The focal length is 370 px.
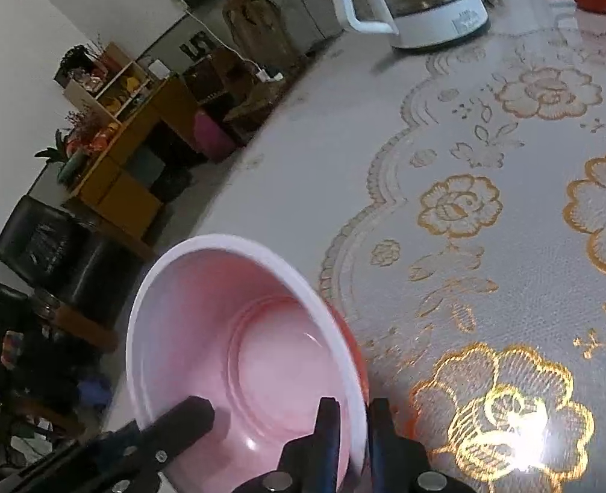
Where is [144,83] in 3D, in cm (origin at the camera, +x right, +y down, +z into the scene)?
(-129.6, -134.7, 258.3)

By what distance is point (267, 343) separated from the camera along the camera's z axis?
0.159 meters

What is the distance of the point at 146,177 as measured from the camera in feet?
9.189

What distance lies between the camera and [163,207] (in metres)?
2.794

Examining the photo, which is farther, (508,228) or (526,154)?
(526,154)

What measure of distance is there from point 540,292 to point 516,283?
14mm

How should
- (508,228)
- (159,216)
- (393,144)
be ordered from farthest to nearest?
(159,216) → (393,144) → (508,228)

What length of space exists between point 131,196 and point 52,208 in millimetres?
631

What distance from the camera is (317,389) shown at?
145 mm

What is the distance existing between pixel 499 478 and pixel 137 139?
272.2 cm

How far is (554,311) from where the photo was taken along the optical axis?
14.8cm

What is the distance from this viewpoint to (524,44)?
291 millimetres

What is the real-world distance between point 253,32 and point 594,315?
2222 mm

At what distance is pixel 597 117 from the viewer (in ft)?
0.639

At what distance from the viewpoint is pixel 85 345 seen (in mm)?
2043

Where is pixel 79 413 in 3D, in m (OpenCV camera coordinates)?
(-1.506, 0.987, 1.910)

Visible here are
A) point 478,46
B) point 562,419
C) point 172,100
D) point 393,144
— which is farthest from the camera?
point 172,100

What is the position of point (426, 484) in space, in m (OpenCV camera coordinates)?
(0.026, 0.051, 0.064)

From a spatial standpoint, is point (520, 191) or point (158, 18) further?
point (158, 18)

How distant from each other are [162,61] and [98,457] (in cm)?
291.3

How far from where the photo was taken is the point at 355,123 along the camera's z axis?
1.152ft

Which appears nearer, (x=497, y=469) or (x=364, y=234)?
(x=497, y=469)

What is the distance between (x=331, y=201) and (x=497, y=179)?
130mm
